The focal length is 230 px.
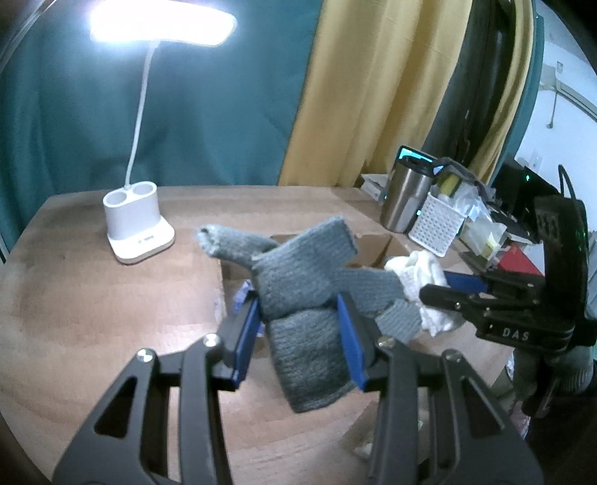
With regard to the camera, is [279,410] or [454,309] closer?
[454,309]

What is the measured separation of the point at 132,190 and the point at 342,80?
17.72 inches

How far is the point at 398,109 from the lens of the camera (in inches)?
20.90

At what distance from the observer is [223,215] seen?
40.1 cm

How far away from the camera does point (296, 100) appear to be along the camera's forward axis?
41.1 cm

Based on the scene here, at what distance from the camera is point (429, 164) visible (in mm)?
408

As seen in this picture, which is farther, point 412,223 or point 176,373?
point 412,223

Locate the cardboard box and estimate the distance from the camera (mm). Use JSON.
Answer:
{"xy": [373, 246], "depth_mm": 334}

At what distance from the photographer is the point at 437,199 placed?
40.2 cm

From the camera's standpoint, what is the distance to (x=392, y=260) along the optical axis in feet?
0.711

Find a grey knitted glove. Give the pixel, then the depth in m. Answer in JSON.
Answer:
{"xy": [302, 299], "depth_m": 0.107}

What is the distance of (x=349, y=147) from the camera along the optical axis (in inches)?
21.47

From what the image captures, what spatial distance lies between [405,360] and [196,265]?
287 mm

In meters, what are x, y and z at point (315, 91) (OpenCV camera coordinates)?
(0.035, -0.312, 0.401)

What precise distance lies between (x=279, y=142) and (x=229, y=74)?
191 millimetres

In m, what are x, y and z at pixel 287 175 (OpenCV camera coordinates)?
(-0.026, -0.163, 0.540)

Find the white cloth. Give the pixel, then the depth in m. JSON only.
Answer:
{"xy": [422, 276], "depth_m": 0.184}

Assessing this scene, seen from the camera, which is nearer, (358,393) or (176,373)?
(176,373)

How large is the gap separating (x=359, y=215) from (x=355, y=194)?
0.117 metres

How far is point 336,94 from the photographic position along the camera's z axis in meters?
0.414
